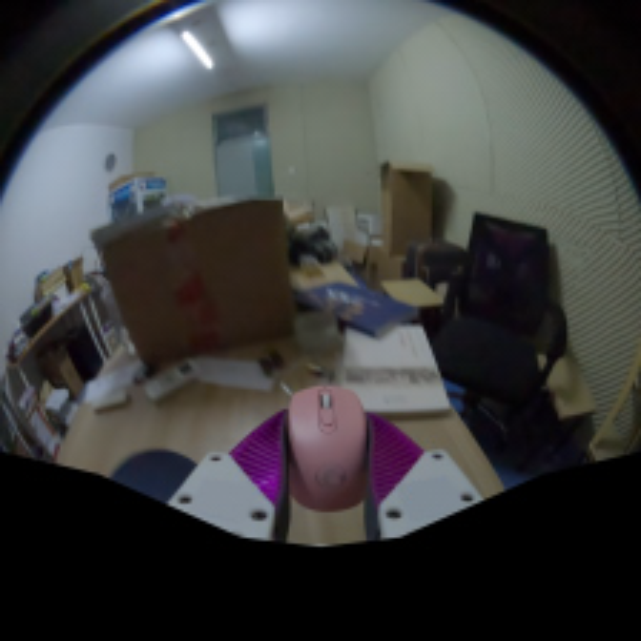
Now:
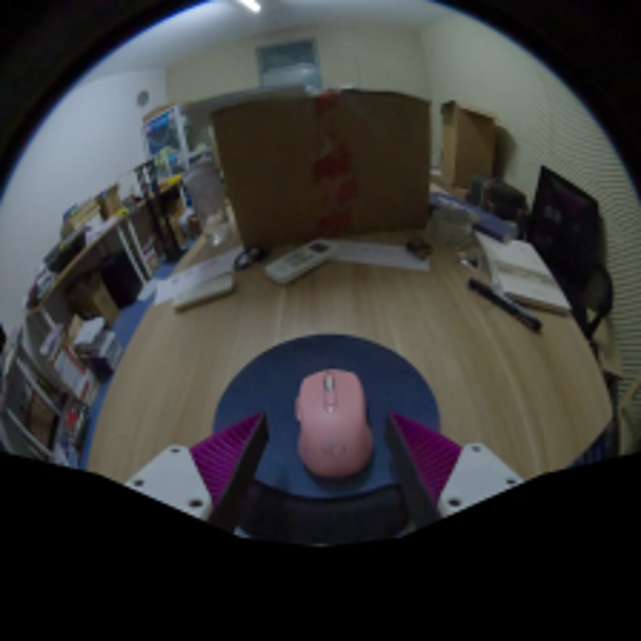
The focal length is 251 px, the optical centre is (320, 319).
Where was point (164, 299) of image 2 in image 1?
[89, 399]
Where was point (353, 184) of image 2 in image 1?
[211, 306]
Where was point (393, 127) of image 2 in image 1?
[240, 242]
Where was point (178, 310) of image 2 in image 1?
[96, 411]
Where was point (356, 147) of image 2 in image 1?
[207, 271]
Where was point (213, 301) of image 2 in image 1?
[114, 409]
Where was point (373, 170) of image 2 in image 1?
[227, 290]
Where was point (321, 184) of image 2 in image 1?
[185, 310]
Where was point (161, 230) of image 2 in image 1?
hidden
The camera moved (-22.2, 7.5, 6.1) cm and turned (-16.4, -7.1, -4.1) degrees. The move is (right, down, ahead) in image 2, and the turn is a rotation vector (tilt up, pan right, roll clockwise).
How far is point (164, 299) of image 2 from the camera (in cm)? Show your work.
Same point in image 1: (89, 399)
Lens distortion: too large to triangulate
Depth by eye ≈ 42.2 cm
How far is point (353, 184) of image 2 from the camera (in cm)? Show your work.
Same point in image 1: (211, 306)
Lens distortion: too large to triangulate
Depth by eye ≈ 42.4 cm
